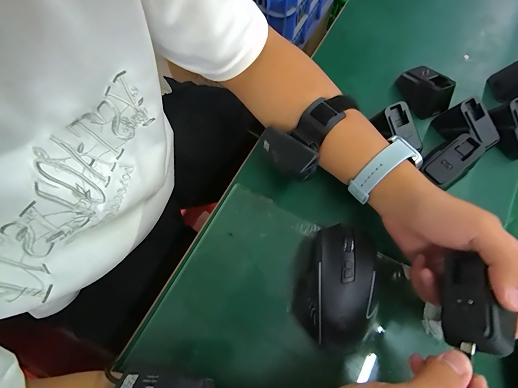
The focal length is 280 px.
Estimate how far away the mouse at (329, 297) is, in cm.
27.8
